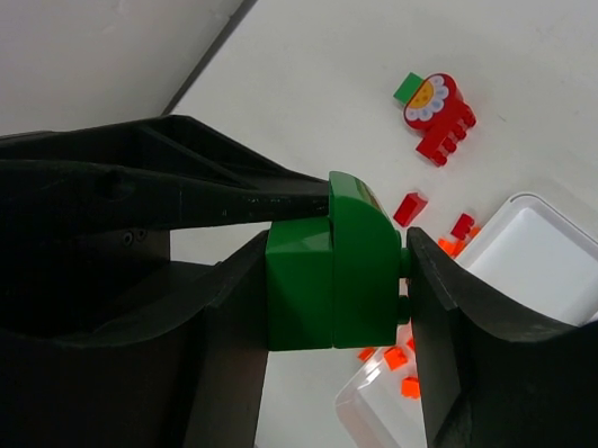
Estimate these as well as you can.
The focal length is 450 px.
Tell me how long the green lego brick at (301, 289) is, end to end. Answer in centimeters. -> 3.8 cm
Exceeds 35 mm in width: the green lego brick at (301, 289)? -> no
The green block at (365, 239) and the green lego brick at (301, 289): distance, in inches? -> 0.9 in
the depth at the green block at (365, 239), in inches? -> 4.9 in
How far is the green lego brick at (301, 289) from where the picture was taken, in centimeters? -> 12.4 cm
